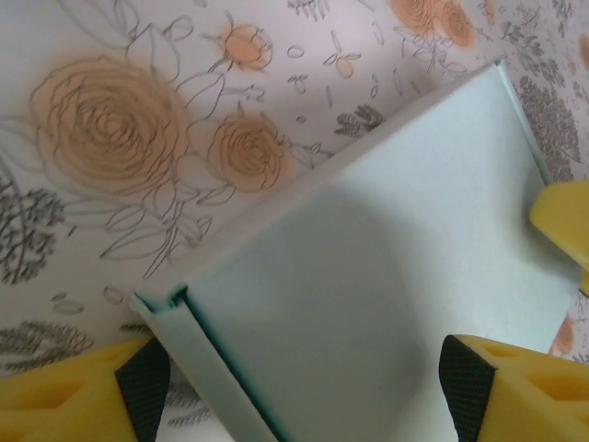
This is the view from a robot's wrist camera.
[request] What's the depth of pixel (294, 169) in this frame? [inches] Answer in a sentence.
[reply] Pixel (294, 169) sits 5.2 inches from the camera.
[request] Pixel (261, 121) vs pixel (405, 409): is the first one nearer the camera?
[reply] no
[request] Can you see whether pixel (295, 240) or pixel (522, 141) is farther from the camera? Answer in a sentence.
[reply] Of pixel (295, 240) and pixel (522, 141), the more remote from the camera is pixel (522, 141).
[request] Estimate the camera's range to pixel (417, 122). [inches] Answer in a sentence.
[reply] Pixel (417, 122) lies at roughly 4.3 inches from the camera.
[request] Could you estimate how far pixel (368, 313) is from the camera? [inches] Answer in a sentence.
[reply] The scene depth at pixel (368, 313) is 3.6 inches.
[request] How far apart, point to point, are pixel (522, 141) and pixel (295, 240)? [inches] Answer in a sentence.
[reply] The straight-line distance between pixel (522, 141) and pixel (295, 240) is 4.6 inches.
[request] how far is it pixel (405, 409) to pixel (417, 122)
[inches] Answer in a sentence.
[reply] Measured point to point, pixel (405, 409) and pixel (417, 122) are 3.2 inches apart.
